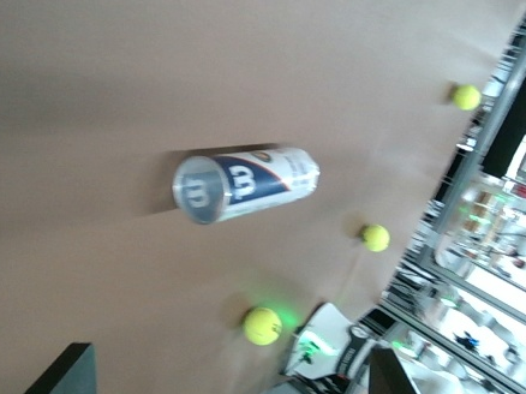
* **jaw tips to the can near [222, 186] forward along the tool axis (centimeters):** 33.3
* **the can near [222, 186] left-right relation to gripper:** left
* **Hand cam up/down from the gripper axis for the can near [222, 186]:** up
